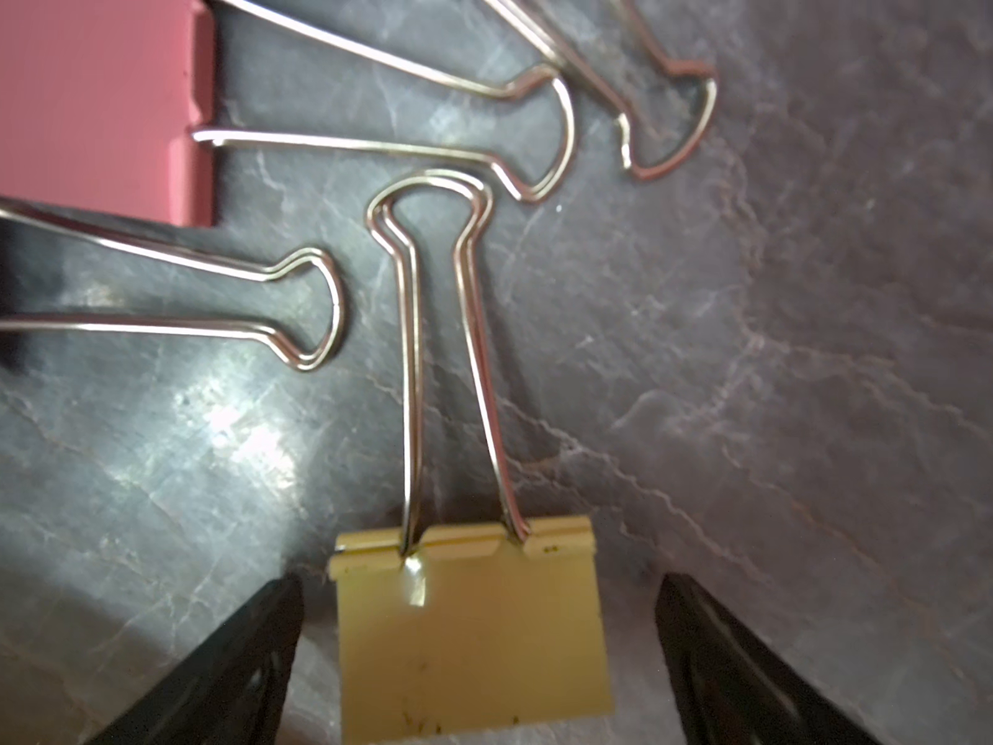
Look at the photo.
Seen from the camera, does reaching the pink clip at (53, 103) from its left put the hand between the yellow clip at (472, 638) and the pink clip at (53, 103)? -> no
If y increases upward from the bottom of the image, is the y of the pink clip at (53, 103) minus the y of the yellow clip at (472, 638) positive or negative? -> positive
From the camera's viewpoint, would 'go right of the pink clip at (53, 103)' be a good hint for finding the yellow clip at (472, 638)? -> yes
